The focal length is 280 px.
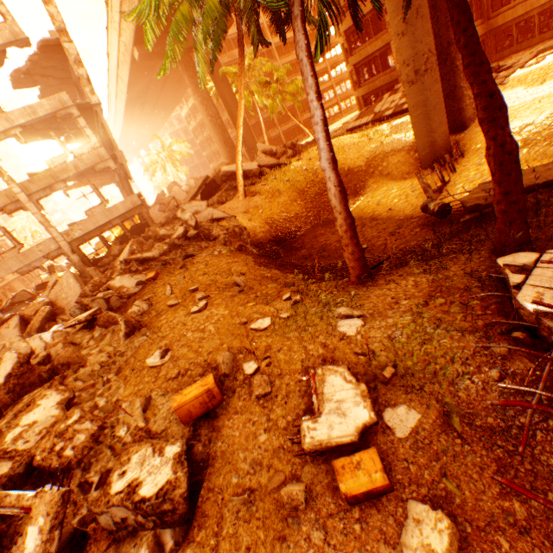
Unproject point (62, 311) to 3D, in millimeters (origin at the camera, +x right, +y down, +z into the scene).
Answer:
(-11209, 1834, 14492)

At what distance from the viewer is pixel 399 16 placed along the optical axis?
1225 centimetres

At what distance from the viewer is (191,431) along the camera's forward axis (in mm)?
4285

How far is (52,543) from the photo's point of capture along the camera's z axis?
10.5 ft

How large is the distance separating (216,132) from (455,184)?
2732 cm

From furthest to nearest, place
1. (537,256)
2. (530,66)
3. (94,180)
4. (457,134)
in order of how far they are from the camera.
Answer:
(94,180), (530,66), (457,134), (537,256)

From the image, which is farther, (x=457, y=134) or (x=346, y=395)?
(x=457, y=134)

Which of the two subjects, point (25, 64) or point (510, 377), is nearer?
point (510, 377)

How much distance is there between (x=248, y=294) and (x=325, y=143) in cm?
429

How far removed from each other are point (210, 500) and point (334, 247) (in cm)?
969

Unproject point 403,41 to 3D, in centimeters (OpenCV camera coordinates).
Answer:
(581, -1076, 1269)

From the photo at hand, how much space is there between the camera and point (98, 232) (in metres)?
17.1

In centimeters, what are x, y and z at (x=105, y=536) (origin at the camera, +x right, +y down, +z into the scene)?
(-232, 353, 376)

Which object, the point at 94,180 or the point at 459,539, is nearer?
the point at 459,539

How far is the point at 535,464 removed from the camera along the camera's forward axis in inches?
107

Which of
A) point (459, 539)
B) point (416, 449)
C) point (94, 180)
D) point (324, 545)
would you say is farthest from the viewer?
point (94, 180)

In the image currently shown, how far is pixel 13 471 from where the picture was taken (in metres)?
4.54

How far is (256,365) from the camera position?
4.91 m

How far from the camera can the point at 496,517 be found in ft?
8.21

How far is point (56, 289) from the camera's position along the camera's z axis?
15305 mm

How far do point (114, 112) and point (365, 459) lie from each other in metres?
59.0

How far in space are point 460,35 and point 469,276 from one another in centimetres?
463

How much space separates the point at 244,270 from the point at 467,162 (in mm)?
12687
